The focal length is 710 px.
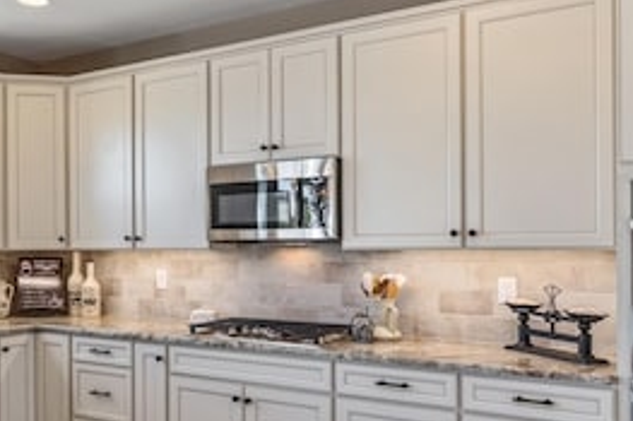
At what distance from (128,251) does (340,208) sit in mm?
1652

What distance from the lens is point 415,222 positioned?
3.35 metres

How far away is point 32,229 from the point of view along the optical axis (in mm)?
4141

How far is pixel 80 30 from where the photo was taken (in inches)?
164

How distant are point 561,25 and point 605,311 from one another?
1.22 meters

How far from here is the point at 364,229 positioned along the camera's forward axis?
3.45 meters

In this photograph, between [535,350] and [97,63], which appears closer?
[535,350]

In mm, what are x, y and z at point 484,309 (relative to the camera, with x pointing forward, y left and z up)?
(3502, -760, -471)

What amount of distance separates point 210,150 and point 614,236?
197 cm

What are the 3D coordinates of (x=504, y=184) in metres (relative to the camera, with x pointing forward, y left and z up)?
(3.18, -0.76, 0.10)

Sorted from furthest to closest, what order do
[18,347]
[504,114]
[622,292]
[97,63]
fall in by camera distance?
[97,63], [18,347], [504,114], [622,292]

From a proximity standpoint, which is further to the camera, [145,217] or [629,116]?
[145,217]

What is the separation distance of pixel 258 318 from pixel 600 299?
5.56 ft

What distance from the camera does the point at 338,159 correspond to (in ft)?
11.5

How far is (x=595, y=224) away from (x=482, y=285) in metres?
0.66

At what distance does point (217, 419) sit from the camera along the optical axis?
3.41 metres

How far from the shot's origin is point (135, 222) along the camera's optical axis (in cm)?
406

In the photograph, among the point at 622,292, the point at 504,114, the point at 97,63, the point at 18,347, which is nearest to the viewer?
the point at 622,292

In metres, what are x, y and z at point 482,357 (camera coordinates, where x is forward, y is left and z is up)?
(3.06, -0.66, -0.61)

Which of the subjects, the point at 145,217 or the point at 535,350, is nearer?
the point at 535,350

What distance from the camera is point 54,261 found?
172 inches

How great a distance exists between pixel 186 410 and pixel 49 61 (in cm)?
278

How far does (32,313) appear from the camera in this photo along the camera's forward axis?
4213 mm
